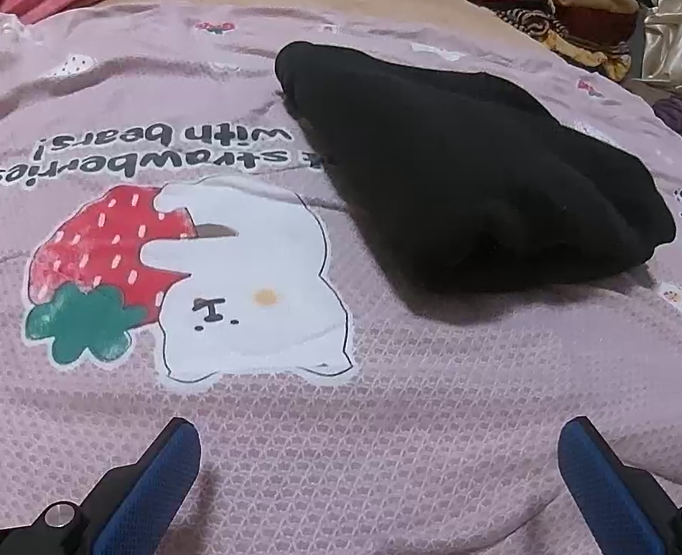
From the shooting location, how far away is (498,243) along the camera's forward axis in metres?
0.17

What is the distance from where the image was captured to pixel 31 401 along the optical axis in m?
0.13

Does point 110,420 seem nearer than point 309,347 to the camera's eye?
Yes

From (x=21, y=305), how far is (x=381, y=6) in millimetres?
992

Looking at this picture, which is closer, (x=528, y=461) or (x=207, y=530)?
(x=207, y=530)

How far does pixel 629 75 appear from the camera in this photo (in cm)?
152.1

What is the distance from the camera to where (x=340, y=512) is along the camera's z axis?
0.397ft

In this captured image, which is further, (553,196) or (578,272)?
(578,272)

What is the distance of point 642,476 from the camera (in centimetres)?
7.1

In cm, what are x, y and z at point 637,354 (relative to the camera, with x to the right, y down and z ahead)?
(15.3, 3.8, 18.9)

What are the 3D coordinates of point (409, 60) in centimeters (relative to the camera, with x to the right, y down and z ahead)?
(7.8, -26.1, 48.2)

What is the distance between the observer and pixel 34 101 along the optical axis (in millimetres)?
277

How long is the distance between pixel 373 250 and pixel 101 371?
138mm

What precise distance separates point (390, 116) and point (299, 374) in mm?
137

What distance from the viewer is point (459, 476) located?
0.436ft

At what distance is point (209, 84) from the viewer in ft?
1.10

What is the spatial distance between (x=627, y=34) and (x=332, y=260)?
83.42 inches

